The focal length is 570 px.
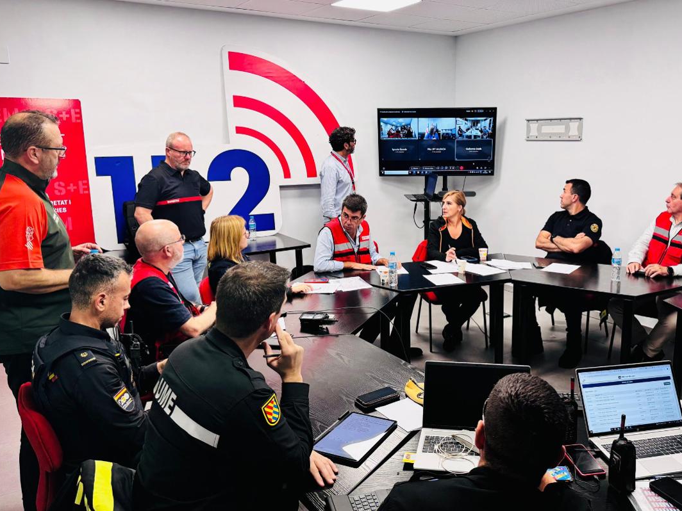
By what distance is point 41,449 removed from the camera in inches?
69.3

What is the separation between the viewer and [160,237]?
2.76m

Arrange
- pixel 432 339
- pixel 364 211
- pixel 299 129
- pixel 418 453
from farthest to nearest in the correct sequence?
1. pixel 299 129
2. pixel 432 339
3. pixel 364 211
4. pixel 418 453

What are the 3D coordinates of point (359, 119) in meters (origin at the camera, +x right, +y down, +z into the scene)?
(0.21, -1.54, 6.39)

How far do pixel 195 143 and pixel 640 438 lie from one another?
459 cm

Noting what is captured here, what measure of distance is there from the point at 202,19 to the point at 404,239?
328 centimetres

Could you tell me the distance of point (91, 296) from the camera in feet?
6.62

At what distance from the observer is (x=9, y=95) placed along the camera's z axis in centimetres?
460

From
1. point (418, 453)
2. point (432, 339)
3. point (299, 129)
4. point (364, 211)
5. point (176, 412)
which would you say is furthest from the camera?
point (299, 129)

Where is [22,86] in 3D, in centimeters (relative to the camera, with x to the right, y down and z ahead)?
(-260, -138, 465)

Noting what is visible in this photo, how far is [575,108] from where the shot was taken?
18.7 ft

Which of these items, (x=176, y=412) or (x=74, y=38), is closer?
(x=176, y=412)

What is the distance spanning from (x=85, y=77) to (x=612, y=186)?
195 inches

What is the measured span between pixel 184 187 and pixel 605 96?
4.02 metres

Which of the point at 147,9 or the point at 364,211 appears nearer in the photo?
the point at 364,211

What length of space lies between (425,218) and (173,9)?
343cm

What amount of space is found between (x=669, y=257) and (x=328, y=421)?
336cm

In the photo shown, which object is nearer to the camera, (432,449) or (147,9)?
(432,449)

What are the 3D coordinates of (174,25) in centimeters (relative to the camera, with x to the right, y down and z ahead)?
(-153, -212, 521)

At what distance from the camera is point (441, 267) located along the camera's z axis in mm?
4420

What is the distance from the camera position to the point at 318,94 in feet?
19.9

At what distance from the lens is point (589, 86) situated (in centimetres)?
555

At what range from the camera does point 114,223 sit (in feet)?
16.7
